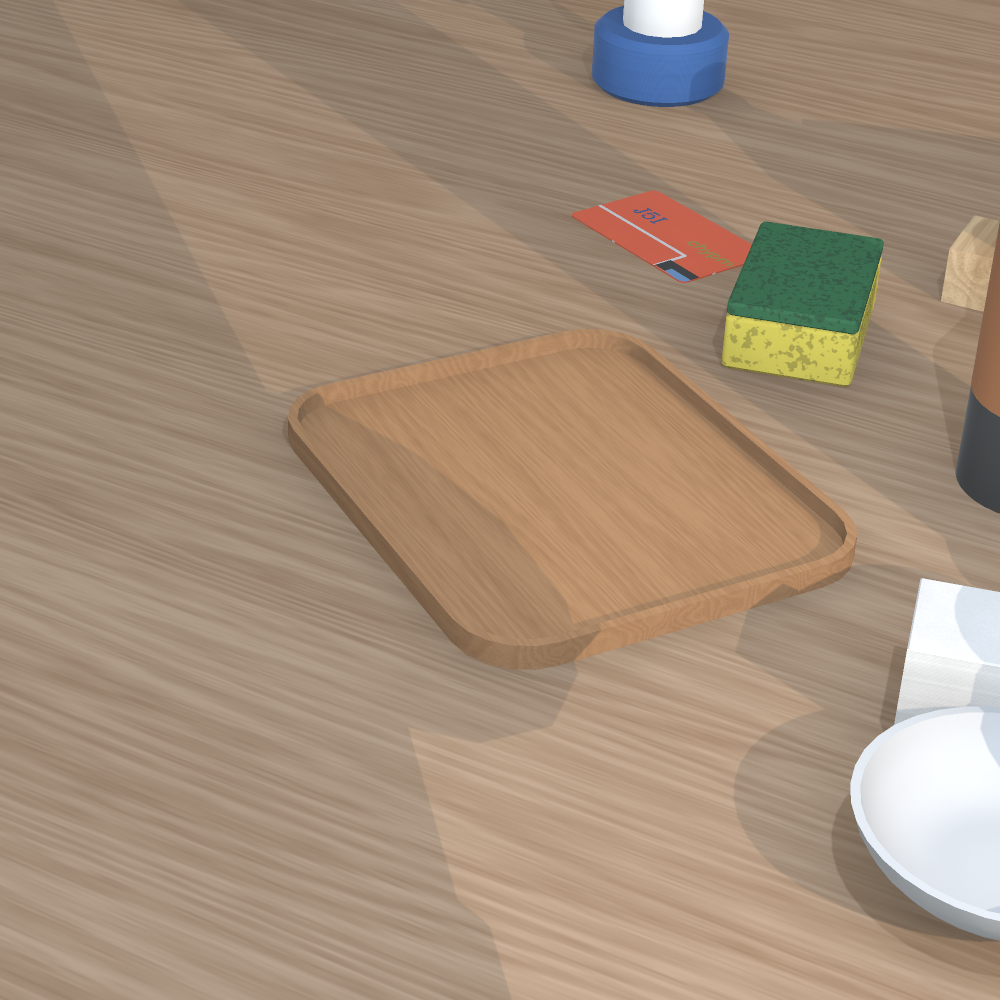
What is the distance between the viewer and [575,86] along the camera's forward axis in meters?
1.17

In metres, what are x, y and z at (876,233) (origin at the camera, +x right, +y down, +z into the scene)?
(0.182, -0.128, 1.022)

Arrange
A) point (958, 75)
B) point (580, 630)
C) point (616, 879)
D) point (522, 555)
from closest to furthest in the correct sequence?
1. point (616, 879)
2. point (580, 630)
3. point (522, 555)
4. point (958, 75)

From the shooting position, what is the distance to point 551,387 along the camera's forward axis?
2.883 ft

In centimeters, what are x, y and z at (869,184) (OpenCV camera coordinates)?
(18.7, -15.9, 107.0)

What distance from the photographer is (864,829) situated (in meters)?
0.62

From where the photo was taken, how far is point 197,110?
1.12m

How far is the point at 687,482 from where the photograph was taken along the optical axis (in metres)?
0.82

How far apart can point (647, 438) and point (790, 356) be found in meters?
0.09

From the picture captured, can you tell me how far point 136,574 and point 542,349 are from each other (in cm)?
22.3

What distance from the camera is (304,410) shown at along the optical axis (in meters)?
0.85

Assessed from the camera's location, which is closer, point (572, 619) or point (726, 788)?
point (726, 788)

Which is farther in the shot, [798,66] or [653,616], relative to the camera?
[798,66]

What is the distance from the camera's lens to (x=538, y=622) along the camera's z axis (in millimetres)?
739

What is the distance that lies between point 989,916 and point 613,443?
0.30 m

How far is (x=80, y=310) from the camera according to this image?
3.043 ft

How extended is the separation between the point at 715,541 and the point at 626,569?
3.9cm
